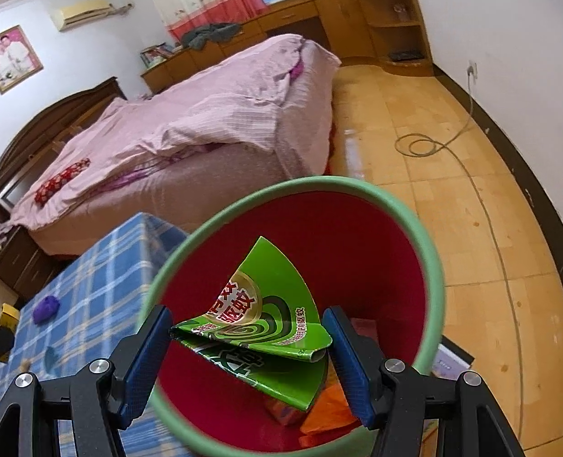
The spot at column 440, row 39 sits 128.8 centimeters from the camera.
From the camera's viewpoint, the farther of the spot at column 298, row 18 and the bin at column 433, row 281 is the spot at column 298, row 18.
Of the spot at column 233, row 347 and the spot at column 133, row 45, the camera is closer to the spot at column 233, row 347.
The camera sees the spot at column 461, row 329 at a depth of 60.3 centimeters.
